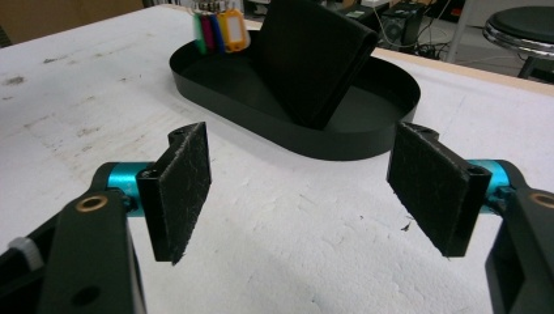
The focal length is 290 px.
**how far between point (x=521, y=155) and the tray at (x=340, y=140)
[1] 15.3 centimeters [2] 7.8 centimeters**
1

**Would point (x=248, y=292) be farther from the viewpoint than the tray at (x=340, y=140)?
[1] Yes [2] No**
2

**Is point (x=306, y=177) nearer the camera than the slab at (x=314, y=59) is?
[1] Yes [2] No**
1

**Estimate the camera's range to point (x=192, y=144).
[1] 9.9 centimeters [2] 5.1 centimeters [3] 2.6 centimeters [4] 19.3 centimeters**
1

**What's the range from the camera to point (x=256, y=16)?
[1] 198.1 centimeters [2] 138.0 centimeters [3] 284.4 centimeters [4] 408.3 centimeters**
3

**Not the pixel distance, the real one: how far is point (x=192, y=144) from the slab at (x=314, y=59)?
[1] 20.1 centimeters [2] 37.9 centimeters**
1

